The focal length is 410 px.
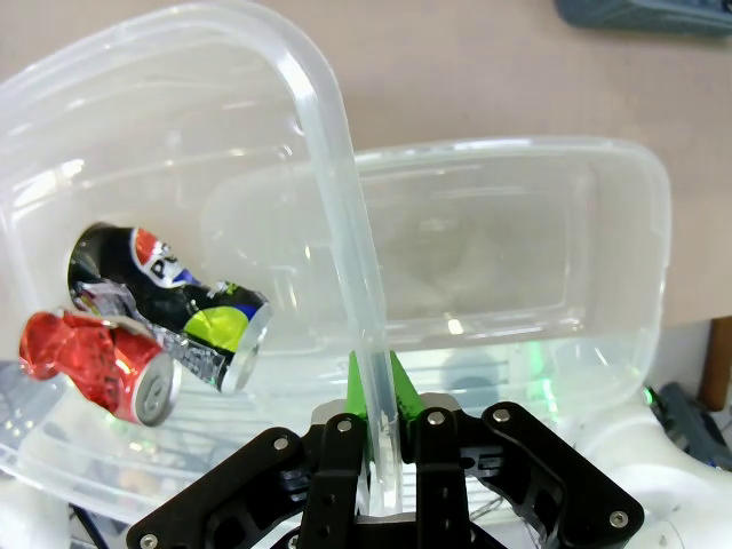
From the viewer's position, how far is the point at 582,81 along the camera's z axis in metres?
0.285

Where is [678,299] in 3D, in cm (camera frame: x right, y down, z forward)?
(32.2, 1.6, 34.1)

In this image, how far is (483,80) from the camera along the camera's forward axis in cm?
29.8

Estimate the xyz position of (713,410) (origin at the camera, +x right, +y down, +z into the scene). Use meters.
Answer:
(1.430, 0.522, 1.214)

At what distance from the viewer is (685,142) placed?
28.6 cm

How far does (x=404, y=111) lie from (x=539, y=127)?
0.113 metres

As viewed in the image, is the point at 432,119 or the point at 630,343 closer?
the point at 432,119

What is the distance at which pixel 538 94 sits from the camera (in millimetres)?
295

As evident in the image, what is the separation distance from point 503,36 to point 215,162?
267 mm

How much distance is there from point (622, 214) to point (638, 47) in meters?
0.156

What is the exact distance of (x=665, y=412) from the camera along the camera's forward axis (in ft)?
4.209

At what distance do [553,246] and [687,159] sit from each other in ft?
0.547

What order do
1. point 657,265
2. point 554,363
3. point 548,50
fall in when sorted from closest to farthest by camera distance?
point 548,50, point 657,265, point 554,363

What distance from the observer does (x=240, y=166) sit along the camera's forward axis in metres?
0.334

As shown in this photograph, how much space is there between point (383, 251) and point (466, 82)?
160 millimetres

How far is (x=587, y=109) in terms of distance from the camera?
0.293m

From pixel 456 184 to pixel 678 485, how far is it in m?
0.344

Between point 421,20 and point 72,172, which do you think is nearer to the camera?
point 421,20

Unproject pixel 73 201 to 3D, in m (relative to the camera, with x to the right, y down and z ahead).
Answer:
(-0.324, -0.090, 0.372)

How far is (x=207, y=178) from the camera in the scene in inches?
13.46

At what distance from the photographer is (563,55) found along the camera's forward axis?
0.279m

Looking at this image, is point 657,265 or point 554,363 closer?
point 657,265

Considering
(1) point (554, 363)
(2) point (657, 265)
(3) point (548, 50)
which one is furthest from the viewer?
(1) point (554, 363)
